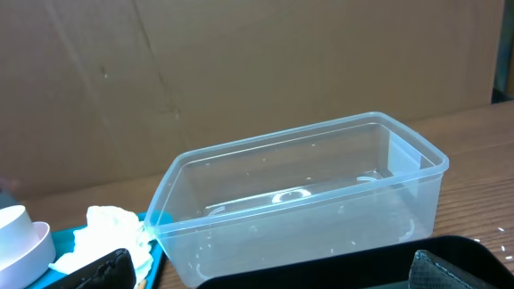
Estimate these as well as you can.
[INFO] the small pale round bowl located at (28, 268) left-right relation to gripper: left
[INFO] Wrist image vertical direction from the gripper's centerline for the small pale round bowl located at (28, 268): down
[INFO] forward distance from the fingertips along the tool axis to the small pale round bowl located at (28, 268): 0.20 m
